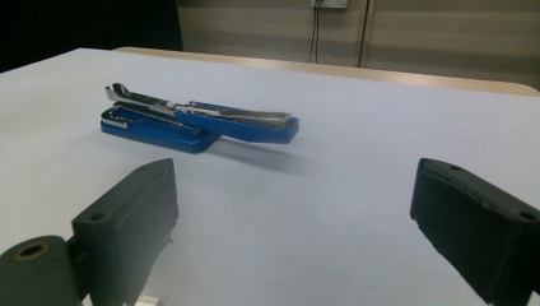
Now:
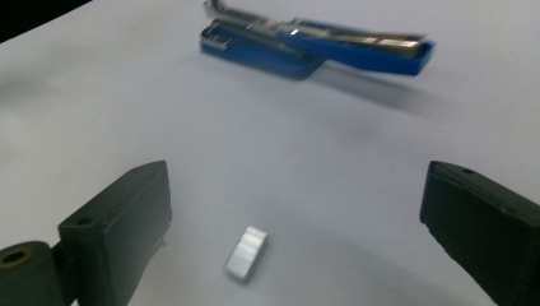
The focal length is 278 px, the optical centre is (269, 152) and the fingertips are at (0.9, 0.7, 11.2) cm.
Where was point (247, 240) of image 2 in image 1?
out of view
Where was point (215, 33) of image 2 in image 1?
[117, 114]
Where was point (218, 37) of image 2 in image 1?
[120, 117]
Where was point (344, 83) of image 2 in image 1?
[237, 153]
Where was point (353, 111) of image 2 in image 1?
[245, 175]
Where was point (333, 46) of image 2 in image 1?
[224, 121]
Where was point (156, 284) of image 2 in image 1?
out of view
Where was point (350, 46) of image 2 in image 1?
[237, 123]
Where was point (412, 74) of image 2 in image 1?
[286, 142]
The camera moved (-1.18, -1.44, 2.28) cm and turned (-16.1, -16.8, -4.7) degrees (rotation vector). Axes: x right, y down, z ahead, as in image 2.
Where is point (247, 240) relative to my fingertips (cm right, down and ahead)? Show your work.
In image 1: out of view, so can't triangulate
Depth by eye ~ 14.4 cm
Right of the camera = (x - centre x) * depth / focal length = (247 - 269) * 14.4 / 278 = -1.1 cm
Down from the camera = (y - centre y) * depth / focal length = (240 - 152) * 14.4 / 278 = 4.6 cm
Offset = (right, down, depth) - fingertips = (-1.1, 4.6, 14.4) - (0.9, 0.7, 11.2) = (-2.0, 3.9, 3.2) cm
Would closing now pinch that exact spot? no
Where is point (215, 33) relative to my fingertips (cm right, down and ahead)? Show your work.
In image 1: (117, 114)
Lens distortion: small
Corrected for the turn = (117, 114) rotated by (16.1, 16.8, 4.7) degrees = (210, 28)
Parallax in x = 210 - 215 = -5 px, too small to triangulate
Depth by eye ~ 27.2 cm
Right of the camera = (x - centre x) * depth / focal length = (215 - 269) * 27.2 / 278 = -5.3 cm
Down from the camera = (y - centre y) * depth / focal length = (33 - 152) * 27.2 / 278 = -11.6 cm
Offset = (right, down, depth) - fingertips = (-5.3, -11.6, 27.2) - (0.9, 0.7, 11.2) = (-6.2, -12.3, 16.0) cm
Would closing now pinch that exact spot? no
